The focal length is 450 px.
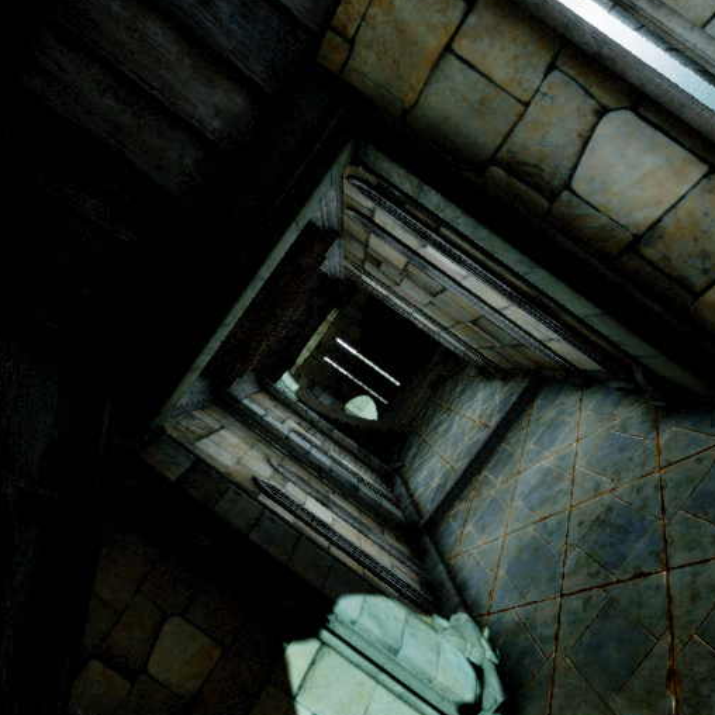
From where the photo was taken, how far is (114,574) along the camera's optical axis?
320 centimetres

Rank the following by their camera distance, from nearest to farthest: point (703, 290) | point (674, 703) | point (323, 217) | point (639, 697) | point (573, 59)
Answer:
point (674, 703) → point (639, 697) → point (573, 59) → point (703, 290) → point (323, 217)

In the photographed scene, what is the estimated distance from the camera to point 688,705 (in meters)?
2.51

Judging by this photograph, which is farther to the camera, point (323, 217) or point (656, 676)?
point (323, 217)

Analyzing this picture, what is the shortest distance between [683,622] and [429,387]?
10494 millimetres

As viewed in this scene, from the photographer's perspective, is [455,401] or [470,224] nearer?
[470,224]

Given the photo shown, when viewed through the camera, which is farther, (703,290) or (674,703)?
(703,290)

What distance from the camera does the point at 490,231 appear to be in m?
3.67

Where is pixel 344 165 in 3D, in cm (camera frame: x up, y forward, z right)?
(162, 389, -13)

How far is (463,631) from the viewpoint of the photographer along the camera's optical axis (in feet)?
14.3

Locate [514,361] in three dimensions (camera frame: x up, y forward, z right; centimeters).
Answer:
(-8, 739, 247)

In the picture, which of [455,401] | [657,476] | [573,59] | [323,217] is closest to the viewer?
[573,59]

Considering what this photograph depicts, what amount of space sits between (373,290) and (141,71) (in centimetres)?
768

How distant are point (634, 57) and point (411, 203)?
1777 millimetres

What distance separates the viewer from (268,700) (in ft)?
10.5

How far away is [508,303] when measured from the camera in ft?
17.1

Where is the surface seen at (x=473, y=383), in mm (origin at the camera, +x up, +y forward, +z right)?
(-614, 10343, 2573)

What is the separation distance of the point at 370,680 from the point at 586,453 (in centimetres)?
309

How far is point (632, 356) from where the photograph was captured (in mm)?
4194

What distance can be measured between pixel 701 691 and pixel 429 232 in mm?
3949

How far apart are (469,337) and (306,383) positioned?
39.5ft

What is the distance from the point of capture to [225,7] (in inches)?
90.8

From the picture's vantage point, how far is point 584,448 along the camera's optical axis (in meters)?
4.97
